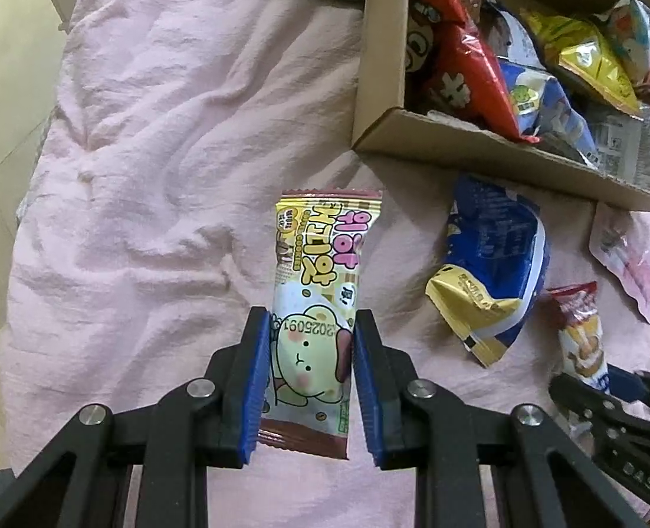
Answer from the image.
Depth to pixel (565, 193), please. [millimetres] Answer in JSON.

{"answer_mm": 222}

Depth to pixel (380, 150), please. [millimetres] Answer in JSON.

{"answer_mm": 201}

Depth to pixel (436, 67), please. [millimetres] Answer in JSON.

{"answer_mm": 152}

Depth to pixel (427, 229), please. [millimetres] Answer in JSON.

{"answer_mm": 206}

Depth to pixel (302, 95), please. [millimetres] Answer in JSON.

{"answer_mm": 214}

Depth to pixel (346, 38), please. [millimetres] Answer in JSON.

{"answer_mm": 231}

